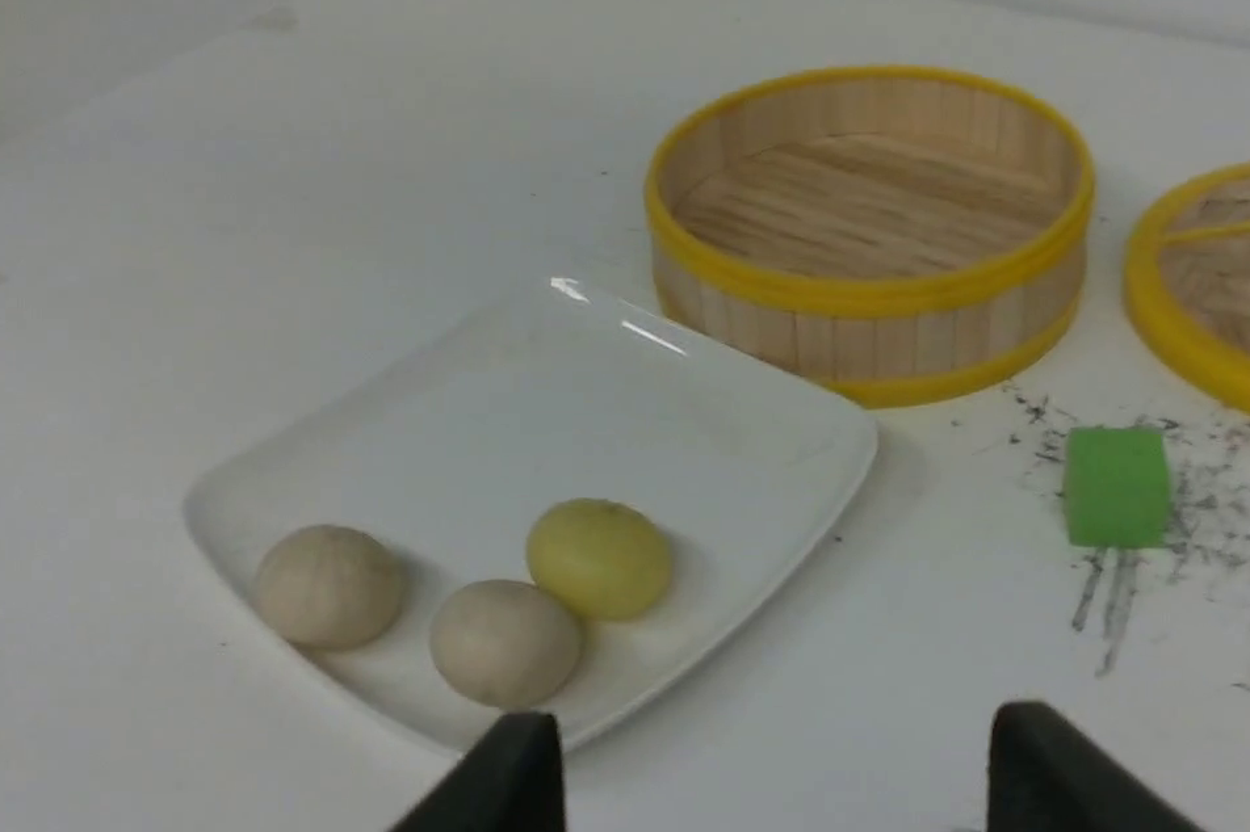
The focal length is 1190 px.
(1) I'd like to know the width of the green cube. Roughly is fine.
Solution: About 4cm.
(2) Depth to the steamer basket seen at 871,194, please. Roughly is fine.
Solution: About 65cm.
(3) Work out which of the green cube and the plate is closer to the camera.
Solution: The green cube.
